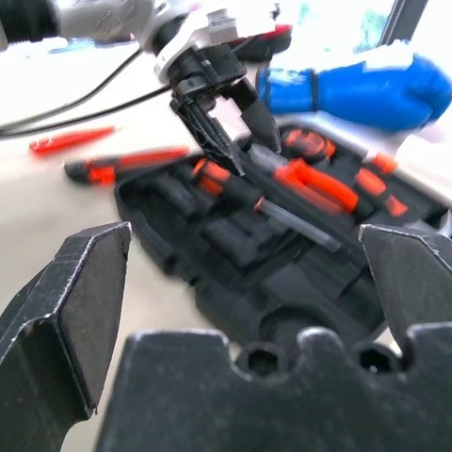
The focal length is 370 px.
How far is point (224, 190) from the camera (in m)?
0.335
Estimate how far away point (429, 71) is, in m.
0.483
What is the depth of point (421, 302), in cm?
7.3
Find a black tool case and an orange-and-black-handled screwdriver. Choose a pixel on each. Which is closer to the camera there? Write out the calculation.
Black tool case: at (266, 282), depth: about 27.3 cm
Orange-and-black-handled screwdriver: at (102, 169), depth: about 36.7 cm
Comparison: 27.3 < 36.7
Answer: black tool case
